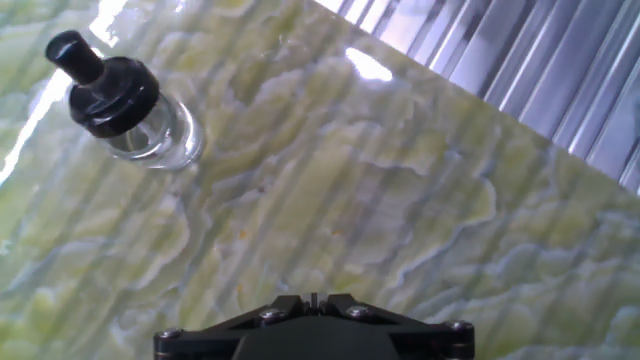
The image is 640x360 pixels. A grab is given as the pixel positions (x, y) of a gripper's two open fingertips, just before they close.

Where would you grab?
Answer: [[81, 155], [100, 33]]

